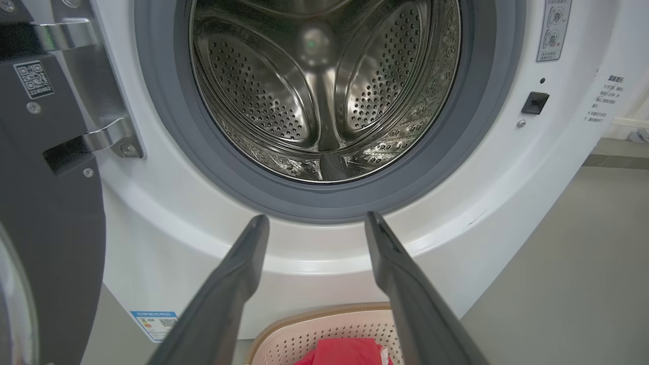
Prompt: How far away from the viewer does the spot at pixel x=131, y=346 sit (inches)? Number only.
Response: 16.3

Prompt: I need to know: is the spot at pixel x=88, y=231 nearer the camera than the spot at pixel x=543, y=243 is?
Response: yes

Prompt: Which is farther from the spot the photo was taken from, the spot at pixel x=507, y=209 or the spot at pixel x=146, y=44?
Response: spot at pixel x=507, y=209

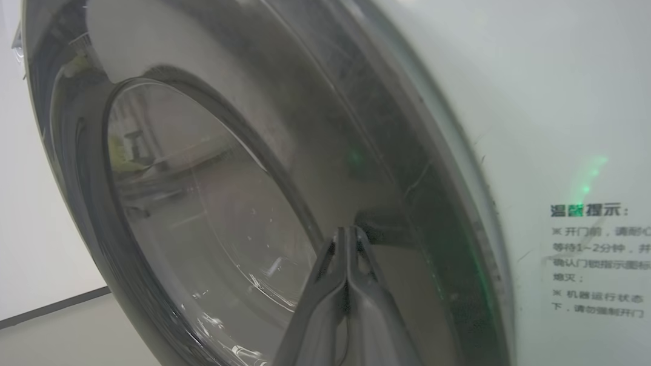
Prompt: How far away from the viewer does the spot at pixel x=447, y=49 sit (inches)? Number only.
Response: 3.7

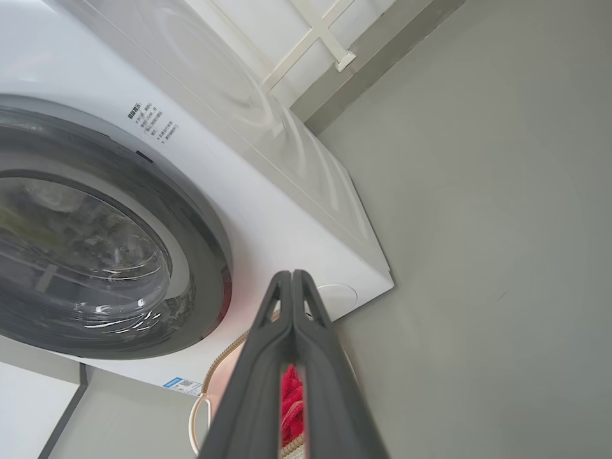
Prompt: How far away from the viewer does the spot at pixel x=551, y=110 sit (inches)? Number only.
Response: 21.1

